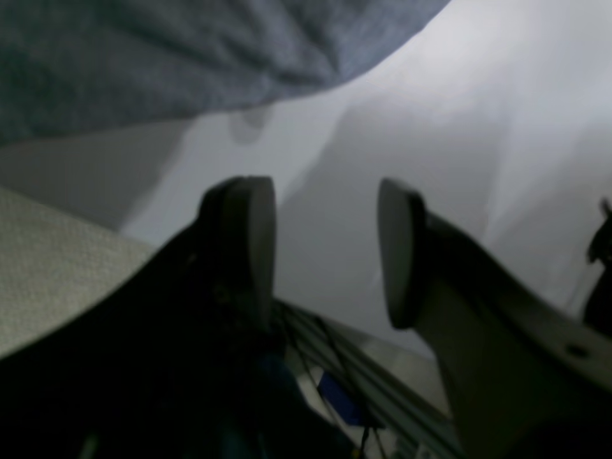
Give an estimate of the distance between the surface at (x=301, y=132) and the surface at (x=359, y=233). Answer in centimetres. Around 9.1 centimeters.
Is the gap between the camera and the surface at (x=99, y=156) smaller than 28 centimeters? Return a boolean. True
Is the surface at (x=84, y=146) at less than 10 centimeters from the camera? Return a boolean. False
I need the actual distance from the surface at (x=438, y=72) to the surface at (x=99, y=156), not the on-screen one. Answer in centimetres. Around 24.7 centimeters.
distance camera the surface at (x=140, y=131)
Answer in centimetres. Around 18.4 centimeters.
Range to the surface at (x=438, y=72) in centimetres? Around 27.5 centimeters.
